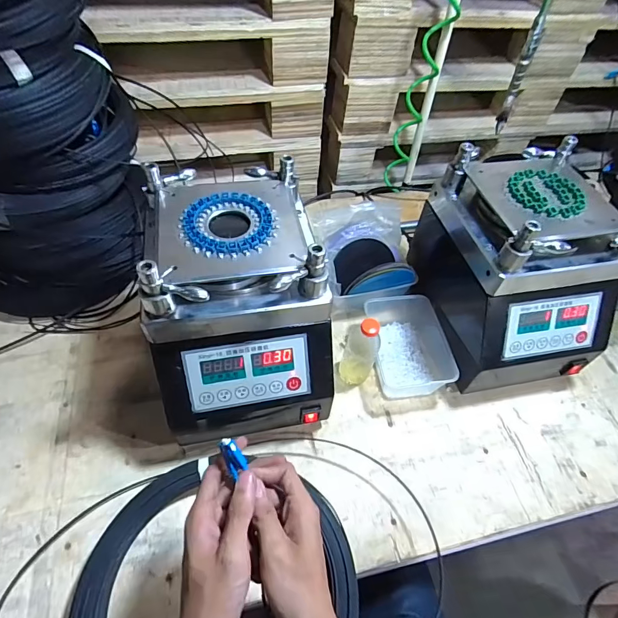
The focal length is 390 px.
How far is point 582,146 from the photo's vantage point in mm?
1162

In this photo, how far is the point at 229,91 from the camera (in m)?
0.82

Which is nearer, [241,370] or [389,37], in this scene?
[241,370]

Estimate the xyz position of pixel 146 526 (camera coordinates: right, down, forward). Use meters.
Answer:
(-0.213, 0.286, 0.509)

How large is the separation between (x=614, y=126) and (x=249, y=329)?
4.308ft

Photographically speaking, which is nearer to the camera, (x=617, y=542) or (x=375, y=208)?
(x=375, y=208)

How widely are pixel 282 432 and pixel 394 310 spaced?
31.4 centimetres

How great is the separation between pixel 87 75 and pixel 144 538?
2.089 feet

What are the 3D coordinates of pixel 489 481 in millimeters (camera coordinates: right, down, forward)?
(266, 255, 575)

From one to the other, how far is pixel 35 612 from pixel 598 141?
1527mm

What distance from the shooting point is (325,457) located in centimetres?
58.2

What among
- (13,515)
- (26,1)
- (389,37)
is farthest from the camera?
(389,37)

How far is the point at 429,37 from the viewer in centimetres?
77.6

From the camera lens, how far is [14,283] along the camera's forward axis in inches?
26.43

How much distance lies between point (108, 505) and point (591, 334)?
0.74 m

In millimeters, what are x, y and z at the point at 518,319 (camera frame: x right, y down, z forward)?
(294, 15, 551)

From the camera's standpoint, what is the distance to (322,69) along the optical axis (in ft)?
2.77

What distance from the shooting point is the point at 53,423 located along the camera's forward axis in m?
0.58

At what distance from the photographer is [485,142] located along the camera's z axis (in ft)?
3.46

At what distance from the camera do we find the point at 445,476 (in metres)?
0.57

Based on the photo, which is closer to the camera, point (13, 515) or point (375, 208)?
point (13, 515)

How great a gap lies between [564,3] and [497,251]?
2.394 ft

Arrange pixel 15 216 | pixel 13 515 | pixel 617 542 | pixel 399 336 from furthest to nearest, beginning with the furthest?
pixel 617 542 > pixel 399 336 > pixel 15 216 > pixel 13 515
